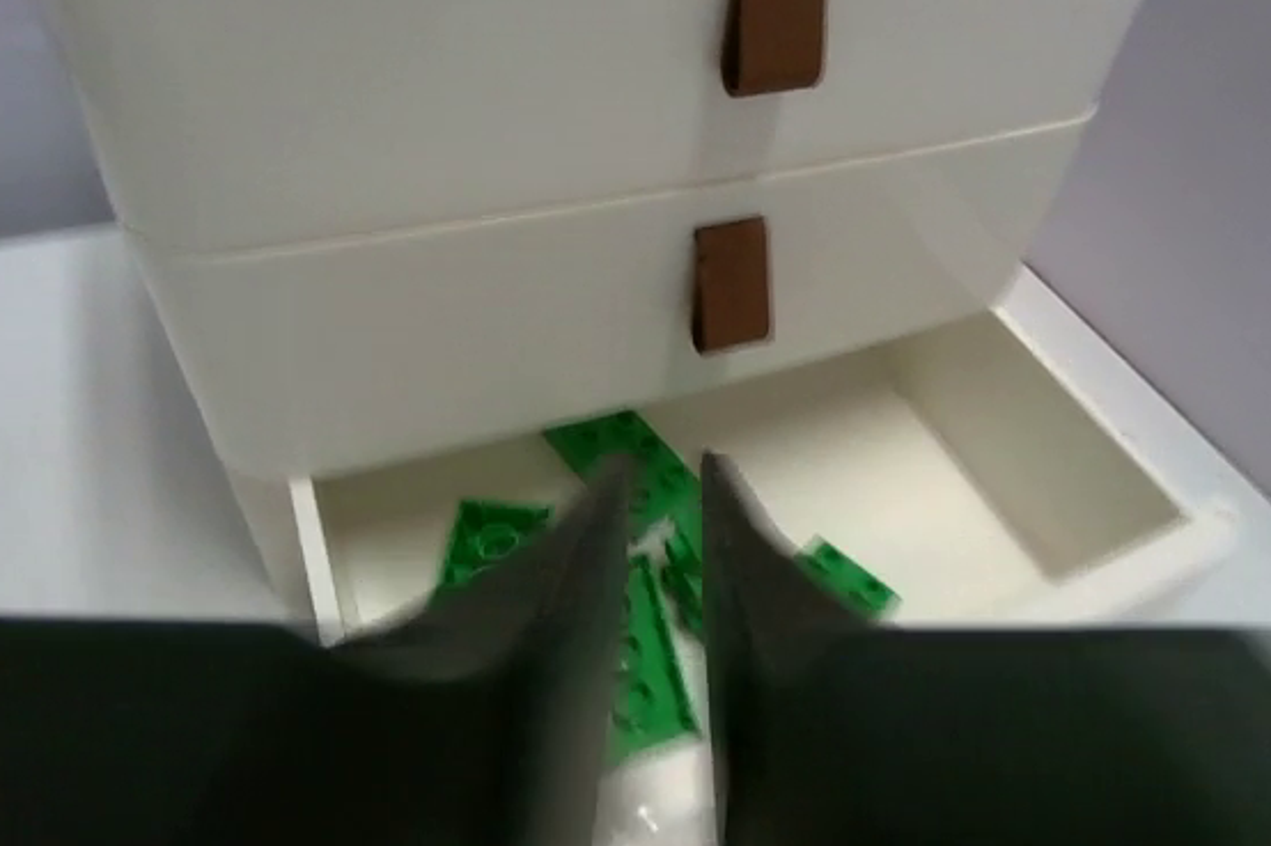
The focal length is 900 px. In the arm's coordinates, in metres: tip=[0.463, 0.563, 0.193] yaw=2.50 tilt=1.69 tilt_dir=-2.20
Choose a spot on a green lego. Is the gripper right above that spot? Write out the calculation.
Green lego: pixel (652, 716)
Spot straight below the gripper: (617, 820)
Gap right in the image ~ 0.008 m
Gap up in the image ~ 0.025 m
Image right, in the arm's axes = (cos(yaw), sin(yaw)) = (cos(2.50), sin(2.50)) = (-0.801, 0.598)
Image up, in the arm's axes = (-sin(yaw), cos(yaw)) = (-0.598, -0.801)
Move = gap right * image right + gap up * image up = 0.008 * (-0.801, 0.598) + 0.025 * (-0.598, -0.801) = (-0.021, -0.015) m
New position = tip + move = (0.463, 0.563) + (-0.021, -0.015) = (0.442, 0.548) m
Distance to move = sqrt((-0.021)**2 + (-0.015)**2) = 0.026 m
Lined up (within 0.02 m)? 0.026 >= 0.02, so no
